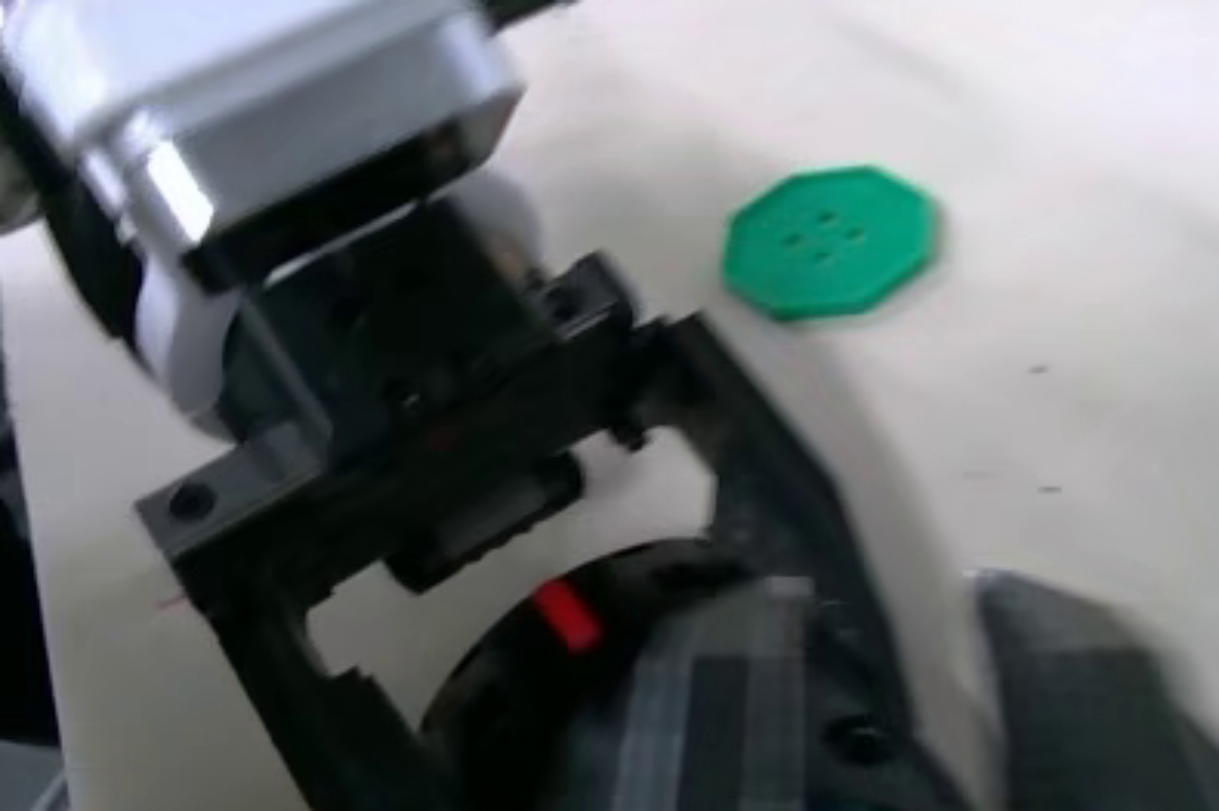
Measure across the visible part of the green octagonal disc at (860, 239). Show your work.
True span ~ 4.4 cm
Endpoints: (727, 251), (933, 234)
Span in the image = sqrt((933 - 727)**2 + (251 - 234)**2) = 207 px
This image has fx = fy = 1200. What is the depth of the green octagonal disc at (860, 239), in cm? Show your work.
Depth = focal length * true span / span in the image = 1200 * 4.4 / 207 = 25.5 cm
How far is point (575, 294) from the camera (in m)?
0.175
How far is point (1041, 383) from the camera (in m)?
0.218
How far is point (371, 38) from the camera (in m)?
0.118
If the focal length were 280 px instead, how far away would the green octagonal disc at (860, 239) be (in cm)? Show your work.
Depth = focal length * true span / span in the image = 280 * 4.4 / 207 = 6.0 cm
